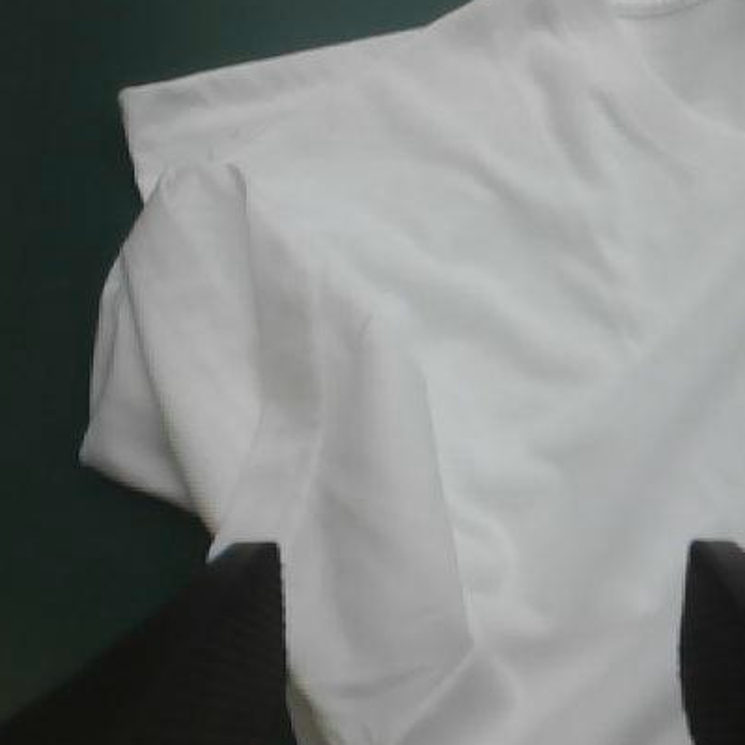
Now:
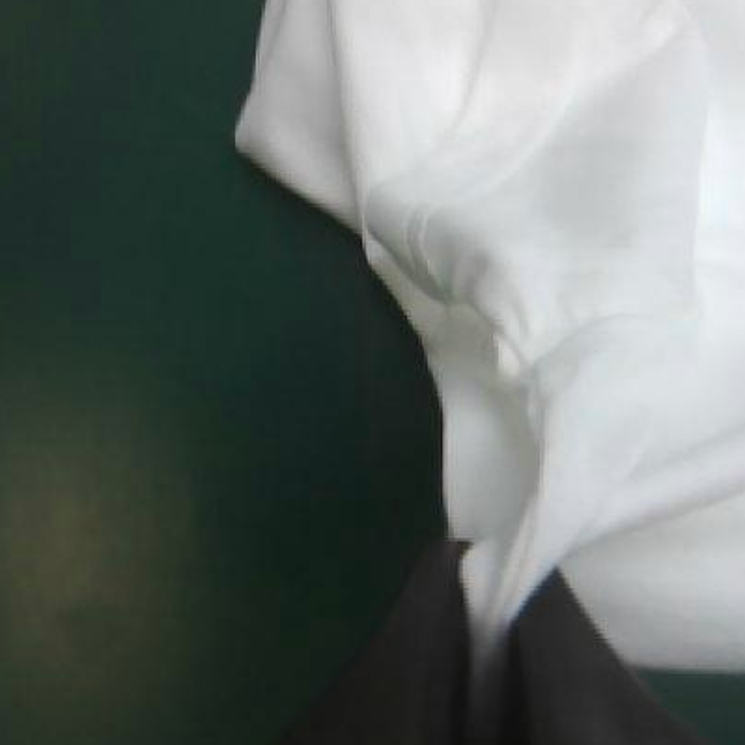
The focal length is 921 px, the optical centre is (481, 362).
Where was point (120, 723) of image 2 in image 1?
out of view
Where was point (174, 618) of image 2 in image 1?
out of view
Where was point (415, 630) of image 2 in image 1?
on the gripper
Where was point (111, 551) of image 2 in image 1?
out of view
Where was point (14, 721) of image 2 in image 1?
out of view
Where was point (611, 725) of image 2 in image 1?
on the gripper
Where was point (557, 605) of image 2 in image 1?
on the gripper
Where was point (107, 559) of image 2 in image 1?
out of view
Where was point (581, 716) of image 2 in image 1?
on the gripper
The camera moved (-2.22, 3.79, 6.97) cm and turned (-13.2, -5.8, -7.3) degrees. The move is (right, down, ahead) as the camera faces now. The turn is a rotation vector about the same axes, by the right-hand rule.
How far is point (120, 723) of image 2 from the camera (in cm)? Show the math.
Same point in image 1: out of view, so can't triangulate
Estimated depth ≈ 22.7 cm
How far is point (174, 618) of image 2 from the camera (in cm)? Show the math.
Same point in image 1: out of view, so can't triangulate
Estimated depth ≈ 23.0 cm
